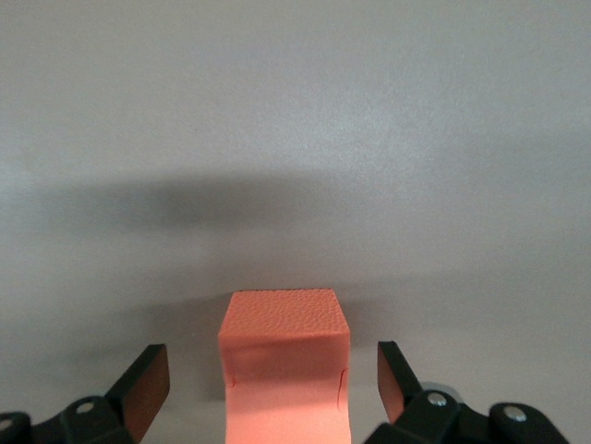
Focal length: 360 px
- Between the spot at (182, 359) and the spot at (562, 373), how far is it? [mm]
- 231 millimeters
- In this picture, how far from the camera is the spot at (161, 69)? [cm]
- 18.7 centimeters
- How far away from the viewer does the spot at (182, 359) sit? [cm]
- 20.8 centimeters
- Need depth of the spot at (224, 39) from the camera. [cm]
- 18.6 centimeters
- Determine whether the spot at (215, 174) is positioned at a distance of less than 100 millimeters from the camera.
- No
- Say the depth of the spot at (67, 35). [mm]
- 183 millimeters
